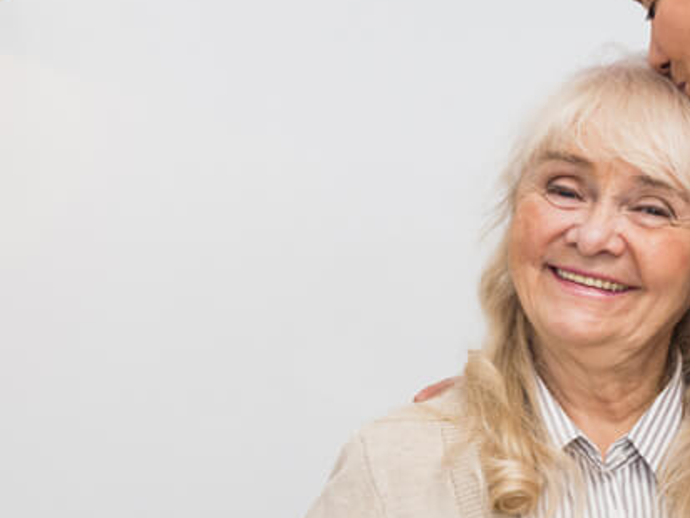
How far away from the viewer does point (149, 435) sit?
2.29 m

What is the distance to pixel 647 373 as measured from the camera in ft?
5.28

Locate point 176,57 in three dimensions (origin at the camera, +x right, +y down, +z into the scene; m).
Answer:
(-0.23, -0.27, 2.28)

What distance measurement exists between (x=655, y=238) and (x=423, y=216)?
0.82 m

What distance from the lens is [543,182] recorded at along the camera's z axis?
1544mm

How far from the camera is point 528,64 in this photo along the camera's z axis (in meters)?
2.33

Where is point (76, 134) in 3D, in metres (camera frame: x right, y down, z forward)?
(-0.37, -0.17, 2.27)

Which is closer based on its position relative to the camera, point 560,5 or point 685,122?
point 685,122

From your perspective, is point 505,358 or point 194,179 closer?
point 505,358

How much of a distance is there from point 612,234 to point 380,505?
320 mm

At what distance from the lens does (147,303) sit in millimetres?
2280

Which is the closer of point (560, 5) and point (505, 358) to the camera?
point (505, 358)

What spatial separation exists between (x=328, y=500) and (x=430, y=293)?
2.55 ft

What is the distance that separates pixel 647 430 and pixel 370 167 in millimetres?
810

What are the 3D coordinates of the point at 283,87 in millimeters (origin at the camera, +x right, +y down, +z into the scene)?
(-85, -232, 2290)

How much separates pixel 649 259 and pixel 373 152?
0.84 m

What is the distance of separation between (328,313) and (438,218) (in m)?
0.20

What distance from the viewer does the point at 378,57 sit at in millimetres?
2306

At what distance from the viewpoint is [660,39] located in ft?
4.84

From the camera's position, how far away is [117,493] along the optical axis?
2.29m

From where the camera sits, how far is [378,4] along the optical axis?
2.30m
